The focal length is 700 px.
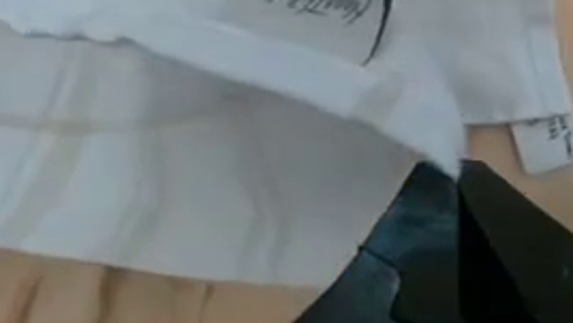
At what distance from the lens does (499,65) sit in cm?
34.8

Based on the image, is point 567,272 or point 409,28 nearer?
point 567,272

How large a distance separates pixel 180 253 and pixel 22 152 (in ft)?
0.296

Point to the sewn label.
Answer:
(313, 1)

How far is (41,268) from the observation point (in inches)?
14.18

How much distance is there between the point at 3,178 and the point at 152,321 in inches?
3.93

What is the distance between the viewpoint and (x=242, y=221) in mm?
353

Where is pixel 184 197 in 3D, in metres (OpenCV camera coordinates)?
(-0.048, 0.017, 0.355)

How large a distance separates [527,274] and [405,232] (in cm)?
1.5

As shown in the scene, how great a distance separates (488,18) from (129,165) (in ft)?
0.646

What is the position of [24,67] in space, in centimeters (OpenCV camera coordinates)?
(-12.5, -4.7, 35.1)

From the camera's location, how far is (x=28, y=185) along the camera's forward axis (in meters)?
0.356

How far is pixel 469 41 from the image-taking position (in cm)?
34.8

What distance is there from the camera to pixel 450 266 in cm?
7.0

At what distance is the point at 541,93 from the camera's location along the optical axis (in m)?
0.348

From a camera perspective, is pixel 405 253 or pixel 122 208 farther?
pixel 122 208

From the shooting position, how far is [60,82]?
0.351 m
